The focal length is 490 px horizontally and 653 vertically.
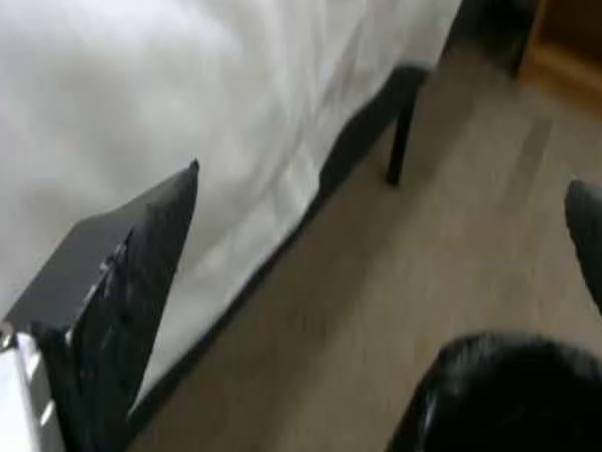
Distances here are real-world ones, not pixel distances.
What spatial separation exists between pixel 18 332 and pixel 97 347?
13mm

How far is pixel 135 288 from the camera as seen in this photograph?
0.105 meters

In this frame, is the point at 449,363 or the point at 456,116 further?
the point at 456,116

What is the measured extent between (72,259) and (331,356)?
59.0 centimetres

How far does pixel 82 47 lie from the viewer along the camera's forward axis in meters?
0.137

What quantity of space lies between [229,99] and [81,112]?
0.067 meters

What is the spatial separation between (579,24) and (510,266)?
0.899 m

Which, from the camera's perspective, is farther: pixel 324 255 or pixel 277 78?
pixel 324 255

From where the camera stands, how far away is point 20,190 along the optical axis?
0.133 meters

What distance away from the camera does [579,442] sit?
1.156 feet

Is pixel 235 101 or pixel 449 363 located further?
pixel 449 363

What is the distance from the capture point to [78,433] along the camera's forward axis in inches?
3.50

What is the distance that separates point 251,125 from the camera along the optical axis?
0.216 m

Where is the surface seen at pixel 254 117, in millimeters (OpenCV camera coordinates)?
(-20, -36, 216)

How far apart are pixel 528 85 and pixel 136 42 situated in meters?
1.351

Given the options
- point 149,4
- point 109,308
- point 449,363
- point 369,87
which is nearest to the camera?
point 109,308

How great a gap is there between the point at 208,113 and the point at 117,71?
0.044 m

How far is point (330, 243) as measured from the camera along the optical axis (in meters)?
0.809

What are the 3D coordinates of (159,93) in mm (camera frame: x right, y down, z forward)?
(-46, -33, 165)

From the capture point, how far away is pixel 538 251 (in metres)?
0.863

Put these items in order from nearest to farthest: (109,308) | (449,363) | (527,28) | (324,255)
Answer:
(109,308) → (449,363) → (324,255) → (527,28)

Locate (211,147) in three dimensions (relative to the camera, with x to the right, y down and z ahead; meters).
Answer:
(-0.035, -0.023, 0.195)

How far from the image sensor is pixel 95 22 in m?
0.140
